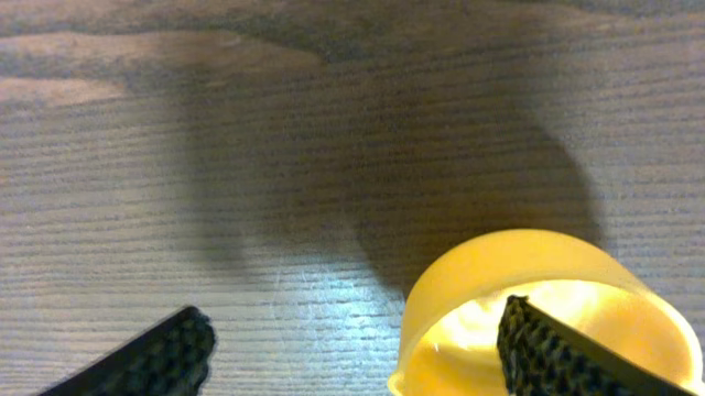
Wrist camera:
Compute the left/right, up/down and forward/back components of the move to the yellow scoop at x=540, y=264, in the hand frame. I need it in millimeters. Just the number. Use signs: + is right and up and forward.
37, 30, -14
